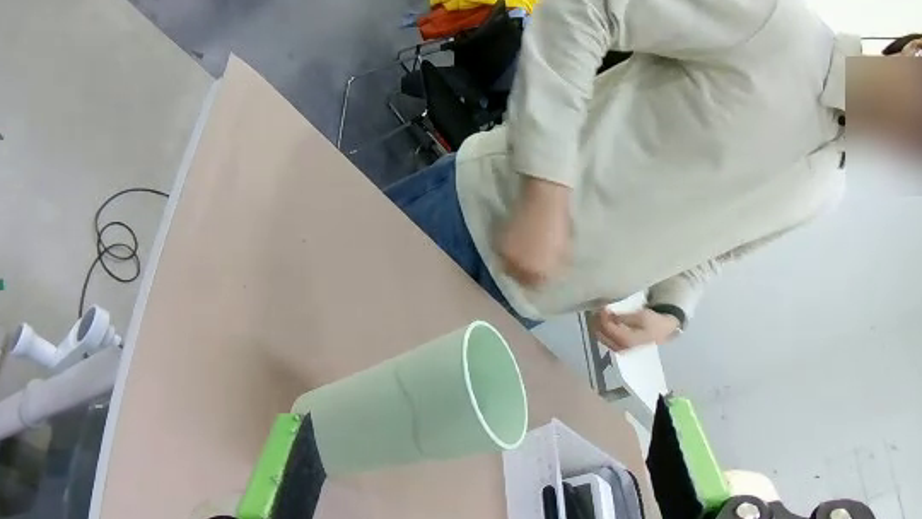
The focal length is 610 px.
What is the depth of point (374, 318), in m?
0.596
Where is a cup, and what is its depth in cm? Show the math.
Pixel: (412, 402)
Opposite edges: (392, 357), (436, 459)
Size in the image = √((436 − 392)² + (459 − 357)²) = 111 px
Real size ≈ 7.5 cm
Depth = focal length × real size ÷ size in the image = 610 × 7.5 ÷ 111 = 41.2 cm
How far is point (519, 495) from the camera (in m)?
0.682
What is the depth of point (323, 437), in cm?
42.2
